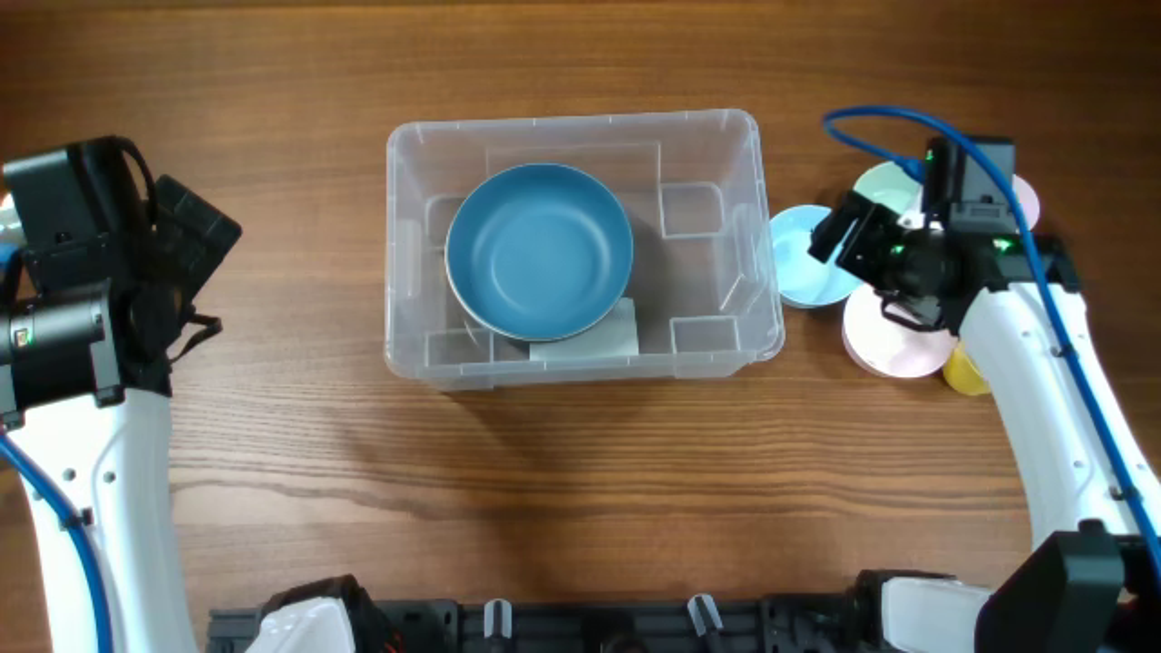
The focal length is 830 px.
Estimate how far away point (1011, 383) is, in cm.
50.9
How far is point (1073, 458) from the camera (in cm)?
45.0
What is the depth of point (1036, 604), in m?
0.43
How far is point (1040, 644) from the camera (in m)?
0.42
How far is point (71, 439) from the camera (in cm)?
40.1
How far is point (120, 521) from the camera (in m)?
0.40
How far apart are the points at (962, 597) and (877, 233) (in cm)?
31.3
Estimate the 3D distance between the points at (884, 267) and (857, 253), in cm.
2.9
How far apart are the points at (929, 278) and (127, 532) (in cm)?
51.6
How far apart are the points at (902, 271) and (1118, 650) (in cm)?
32.5
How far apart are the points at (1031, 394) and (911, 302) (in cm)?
26.1
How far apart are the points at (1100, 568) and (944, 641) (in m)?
0.20
